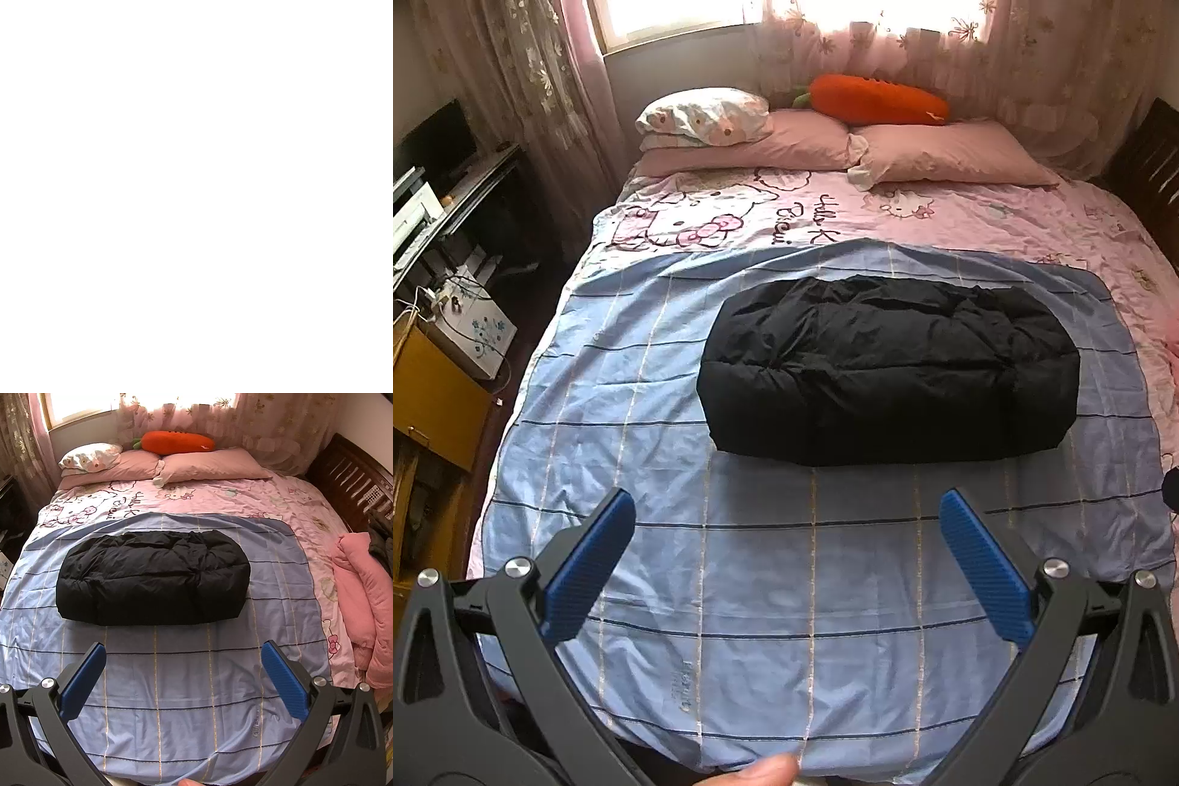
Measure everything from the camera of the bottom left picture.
range to the blue checked sheet seen at 176,683 (centimetres):
46.1
the surface at 180,715 z-depth (centimetres):
41.8
viewer distance to the black puffy jacket seen at 155,579 (centimetres):
45.4
real distance the blue checked sheet seen at 176,683 to the black puffy jacket seen at 155,579 (centimetres):
28.7
